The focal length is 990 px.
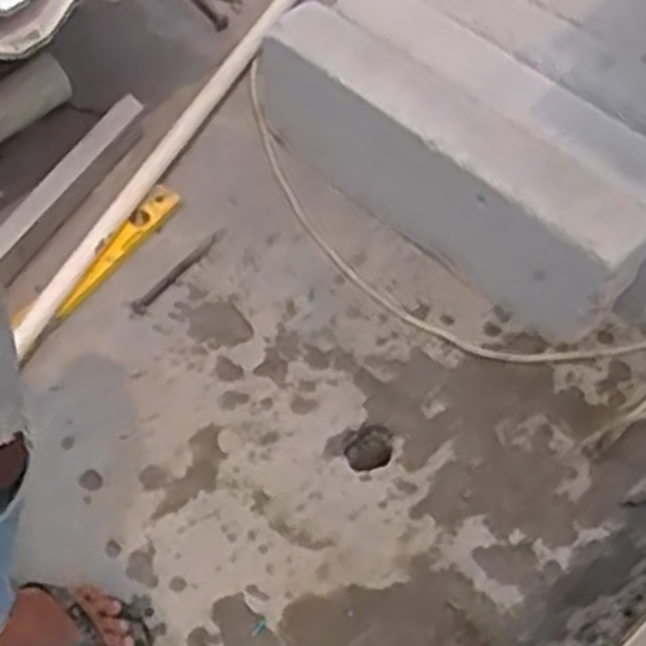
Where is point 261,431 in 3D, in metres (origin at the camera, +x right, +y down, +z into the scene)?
(-0.082, 0.143, 1.283)

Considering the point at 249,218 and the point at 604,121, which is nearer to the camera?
the point at 604,121

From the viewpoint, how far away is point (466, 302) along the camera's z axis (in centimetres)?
142.8

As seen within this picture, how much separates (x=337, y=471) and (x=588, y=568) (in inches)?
12.64

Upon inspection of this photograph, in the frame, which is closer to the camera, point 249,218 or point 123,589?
point 123,589

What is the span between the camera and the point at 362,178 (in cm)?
145.4

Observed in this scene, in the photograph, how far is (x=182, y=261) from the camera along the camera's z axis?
1446 mm

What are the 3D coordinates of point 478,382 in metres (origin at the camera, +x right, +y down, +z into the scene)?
(0.207, 0.083, 1.355)

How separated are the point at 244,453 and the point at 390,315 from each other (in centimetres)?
30.1

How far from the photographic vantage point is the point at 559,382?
135.6 centimetres

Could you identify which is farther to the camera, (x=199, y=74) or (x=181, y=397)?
(x=199, y=74)

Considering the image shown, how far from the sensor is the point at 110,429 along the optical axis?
4.098 feet

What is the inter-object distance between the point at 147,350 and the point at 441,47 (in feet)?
1.888

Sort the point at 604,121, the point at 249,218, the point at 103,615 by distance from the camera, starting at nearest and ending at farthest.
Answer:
1. the point at 103,615
2. the point at 604,121
3. the point at 249,218

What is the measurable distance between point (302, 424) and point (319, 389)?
0.058m

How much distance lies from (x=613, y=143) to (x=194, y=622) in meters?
0.793

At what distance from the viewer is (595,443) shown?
129.3cm

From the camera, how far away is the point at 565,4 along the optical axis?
4.762 ft

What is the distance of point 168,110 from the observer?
1578mm

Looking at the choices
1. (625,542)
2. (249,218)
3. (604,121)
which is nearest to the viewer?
(625,542)

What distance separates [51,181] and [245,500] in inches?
23.20

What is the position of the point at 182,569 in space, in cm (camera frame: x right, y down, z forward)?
(-16.7, 29.5, 114.6)

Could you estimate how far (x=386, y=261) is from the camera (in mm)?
1475
